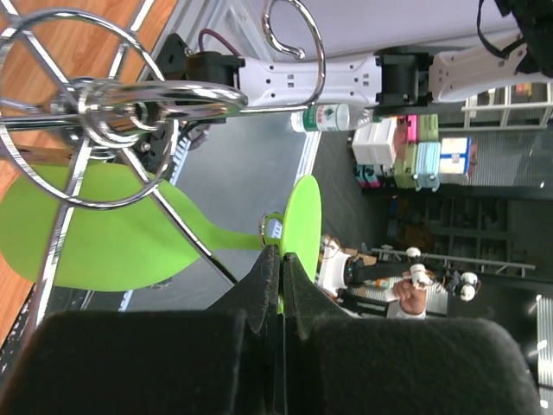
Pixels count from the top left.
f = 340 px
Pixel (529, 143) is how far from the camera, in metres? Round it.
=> The camera sees pixel (529, 143) at a depth of 3.8 m.
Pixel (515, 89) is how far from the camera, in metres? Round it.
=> The camera sees pixel (515, 89) at a depth of 3.7 m.
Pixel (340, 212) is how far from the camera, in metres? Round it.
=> The camera sees pixel (340, 212) at a depth of 3.6 m.
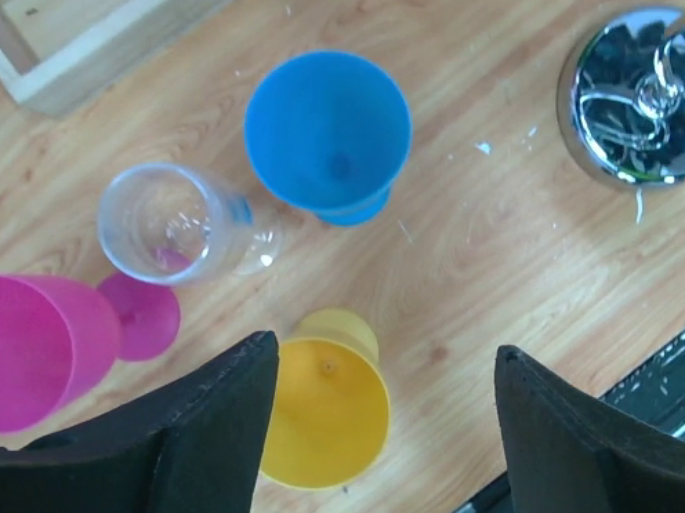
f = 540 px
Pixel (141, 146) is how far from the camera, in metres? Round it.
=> The camera sees pixel (141, 146) at a depth of 0.5 m.
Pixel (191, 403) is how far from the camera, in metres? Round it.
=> The camera sees pixel (191, 403) at a depth of 0.1 m.
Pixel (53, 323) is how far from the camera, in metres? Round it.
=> The camera sees pixel (53, 323) at a depth of 0.3 m.
